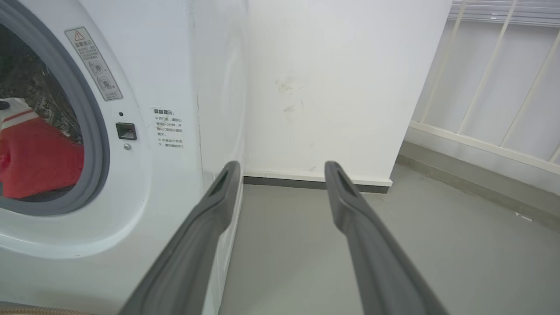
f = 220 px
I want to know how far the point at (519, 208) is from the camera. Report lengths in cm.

~96.9 centimeters

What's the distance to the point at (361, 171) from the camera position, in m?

~0.984 meters

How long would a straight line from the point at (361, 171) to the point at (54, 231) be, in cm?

~99.0 centimeters

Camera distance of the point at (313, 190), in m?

~1.012 meters

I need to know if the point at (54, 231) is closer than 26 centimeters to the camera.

no

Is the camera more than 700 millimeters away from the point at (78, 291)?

no

